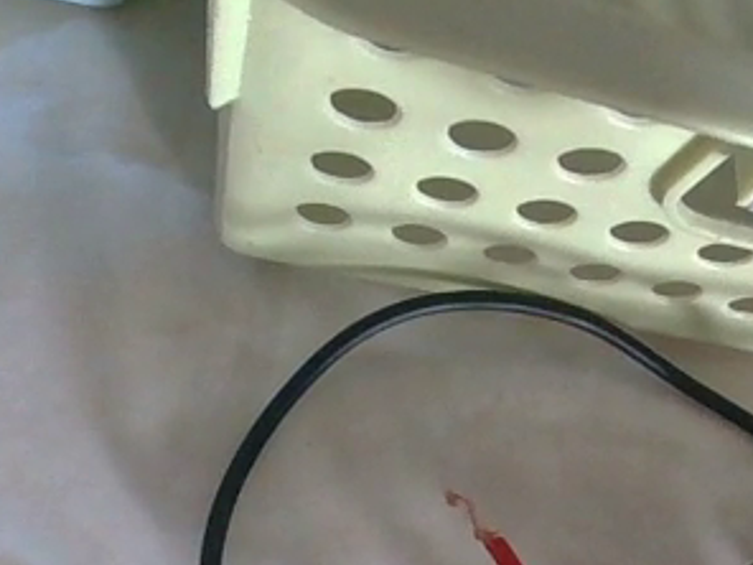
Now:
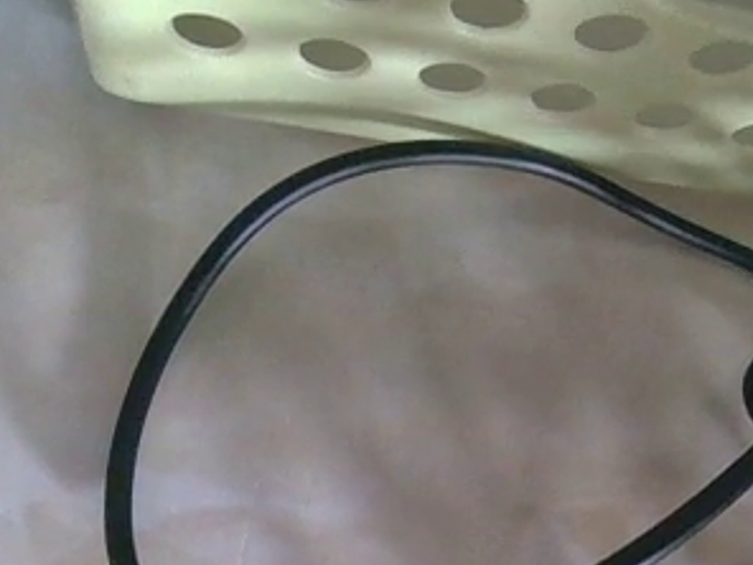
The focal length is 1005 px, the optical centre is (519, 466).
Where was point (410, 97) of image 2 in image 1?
[474, 265]
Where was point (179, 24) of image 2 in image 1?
[302, 208]
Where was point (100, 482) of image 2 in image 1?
[197, 557]
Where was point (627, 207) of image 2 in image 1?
[639, 354]
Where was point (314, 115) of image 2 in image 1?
[394, 274]
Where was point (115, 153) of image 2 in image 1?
[230, 296]
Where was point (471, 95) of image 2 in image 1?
[523, 266]
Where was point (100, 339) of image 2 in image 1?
[211, 447]
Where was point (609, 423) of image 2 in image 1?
[619, 533]
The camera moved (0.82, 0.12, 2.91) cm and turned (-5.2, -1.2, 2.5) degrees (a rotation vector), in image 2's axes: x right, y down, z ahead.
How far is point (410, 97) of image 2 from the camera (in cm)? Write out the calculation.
In image 1: (474, 265)
Lens distortion: small
Without the rotation = (474, 265) rotated by (5.2, 1.2, -2.5) degrees = (483, 170)
Parallax in x = 483 - 410 = 73 px
Pixels from centre = 483 - 519 = -36 px
Depth = (focal length * move right - pixels from centre * move ahead) / parallax = (1005 * 0.82 - (-36) * 2.91) / 73 = (824.1 - (-104.76)) / 73 = 928.86 / 73 = 12.7 cm
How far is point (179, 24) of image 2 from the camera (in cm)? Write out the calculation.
In image 1: (302, 208)
Lens distortion: small
Without the rotation = (302, 208) rotated by (5.2, 1.2, -2.5) degrees = (305, 119)
Parallax in x = 305 - 179 = 126 px
Pixels from centre = 305 - 519 = -214 px
Depth = (focal length * move right - pixels from centre * move ahead) / parallax = (1005 * 0.82 - (-214) * 2.91) / 126 = (824.1 - (-622.74)) / 126 = 1446.84 / 126 = 11.5 cm
